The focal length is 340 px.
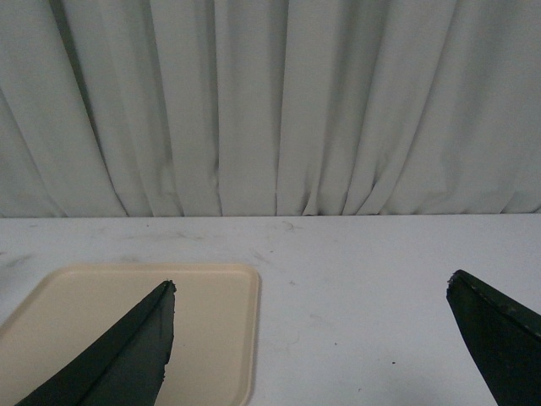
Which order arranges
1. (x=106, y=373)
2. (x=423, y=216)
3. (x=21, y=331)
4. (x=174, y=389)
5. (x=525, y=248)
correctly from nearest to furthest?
(x=106, y=373) → (x=174, y=389) → (x=21, y=331) → (x=525, y=248) → (x=423, y=216)

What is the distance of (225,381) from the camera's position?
0.350 metres

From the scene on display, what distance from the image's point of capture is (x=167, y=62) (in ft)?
1.494

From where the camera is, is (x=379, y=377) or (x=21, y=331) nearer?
(x=379, y=377)

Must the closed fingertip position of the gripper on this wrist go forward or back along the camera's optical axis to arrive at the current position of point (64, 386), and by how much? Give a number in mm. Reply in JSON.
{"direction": "back", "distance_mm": 36}

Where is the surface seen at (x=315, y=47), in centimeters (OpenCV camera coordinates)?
(6.0, -21.5, 45.2)

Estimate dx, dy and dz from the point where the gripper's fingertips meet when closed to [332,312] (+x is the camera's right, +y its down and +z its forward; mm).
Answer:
(72, 114, 336)

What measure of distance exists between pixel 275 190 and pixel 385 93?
0.238 m

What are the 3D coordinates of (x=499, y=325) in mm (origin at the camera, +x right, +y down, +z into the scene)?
(52, 27, 76)

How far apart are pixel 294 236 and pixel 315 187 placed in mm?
93

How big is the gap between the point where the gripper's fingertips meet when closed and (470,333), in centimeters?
4.8

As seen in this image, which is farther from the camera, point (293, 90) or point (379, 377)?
point (293, 90)

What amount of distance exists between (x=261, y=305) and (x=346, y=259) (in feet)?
0.536

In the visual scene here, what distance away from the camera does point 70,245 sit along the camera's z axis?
572 millimetres

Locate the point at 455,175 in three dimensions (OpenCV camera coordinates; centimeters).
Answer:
(32.2, -5.5, 58.4)

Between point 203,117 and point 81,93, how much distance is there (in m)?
0.193

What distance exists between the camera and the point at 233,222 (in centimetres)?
62.6

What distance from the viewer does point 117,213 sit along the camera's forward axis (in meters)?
0.642

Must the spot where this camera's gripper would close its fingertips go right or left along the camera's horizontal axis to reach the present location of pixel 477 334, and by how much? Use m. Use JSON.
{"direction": "right", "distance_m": 0.044}

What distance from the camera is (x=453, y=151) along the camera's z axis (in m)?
0.560

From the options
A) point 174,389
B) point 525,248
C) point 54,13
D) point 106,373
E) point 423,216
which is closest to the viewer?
point 106,373

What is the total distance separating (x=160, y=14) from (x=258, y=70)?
142mm

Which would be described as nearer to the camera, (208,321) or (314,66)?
(208,321)

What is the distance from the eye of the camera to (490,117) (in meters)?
0.515

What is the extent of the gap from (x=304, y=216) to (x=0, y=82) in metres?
0.521

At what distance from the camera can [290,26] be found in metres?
0.441

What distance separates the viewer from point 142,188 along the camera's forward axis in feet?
1.978
